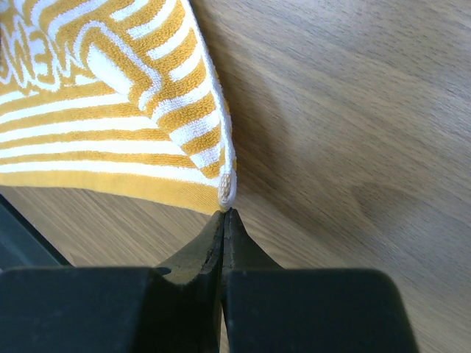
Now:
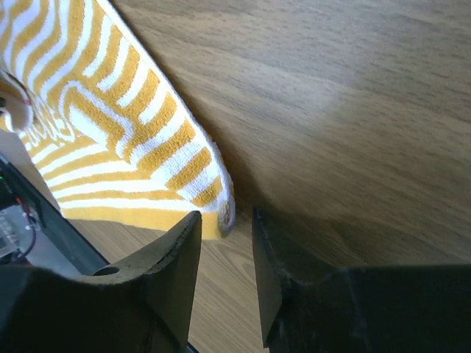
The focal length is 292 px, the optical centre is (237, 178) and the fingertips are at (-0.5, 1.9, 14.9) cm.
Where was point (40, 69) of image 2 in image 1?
[54, 0]
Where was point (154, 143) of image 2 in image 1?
[181, 101]
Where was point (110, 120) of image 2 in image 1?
[137, 68]
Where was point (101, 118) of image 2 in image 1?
[128, 65]
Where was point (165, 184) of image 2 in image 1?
[182, 145]
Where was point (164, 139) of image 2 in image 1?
[192, 100]
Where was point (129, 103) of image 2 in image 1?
[162, 57]
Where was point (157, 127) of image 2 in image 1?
[188, 87]
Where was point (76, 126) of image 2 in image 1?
[92, 69]
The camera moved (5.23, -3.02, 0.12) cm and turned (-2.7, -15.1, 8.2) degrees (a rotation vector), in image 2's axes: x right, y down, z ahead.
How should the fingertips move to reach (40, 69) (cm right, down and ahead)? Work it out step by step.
In image 1: (54, 0)
Lens distortion: small
With the camera's turn undone = (54, 0) rotated by (2.7, 15.1, -8.2) degrees = (124, 25)
Disparity in x = 124 − 40 = 84 px
Pixels from centre = 124 − 237 = -113 px
Depth = (focal length × move right − pixels from centre × move ahead) / disparity = (292 × 5.23 − (-113) × 0.12) / 84 = (1527.16 − (-13.56)) / 84 = 1540.72 / 84 = 18.3 cm
Right of the camera ≈ -12.5 cm
Down from the camera ≈ -7.0 cm
Offset = (right, down, depth) − fingertips = (-12.5, -7.0, 18.3) − (-0.5, 1.9, 14.9) = (-12.0, -8.9, 3.4) cm
Is that point where the fingertips would close? no
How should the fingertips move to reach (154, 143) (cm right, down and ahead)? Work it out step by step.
In image 1: (181, 101)
Lens distortion: small
With the camera's turn undone = (181, 101) rotated by (2.7, 15.1, -8.2) degrees = (247, 91)
Disparity in x = 247 − 154 = 93 px
Pixels from centre = 247 − 237 = 10 px
Depth = (focal length × move right − pixels from centre × move ahead) / disparity = (292 × 5.23 − 10 × 0.12) / 93 = (1527.16 − 1.2) / 93 = 1525.96 / 93 = 16.4 cm
Right of the camera = (x − centre x) × depth / focal length = (154 − 237) × 16.4 / 292 = -4.7 cm
Down from the camera = (y − centre y) × depth / focal length = (143 − 178) × 16.4 / 292 = -2.0 cm
Offset = (right, down, depth) − fingertips = (-4.7, -2.0, 16.4) − (-0.5, 1.9, 14.9) = (-4.2, -3.9, 1.5) cm
Is that point where the fingertips would close? no
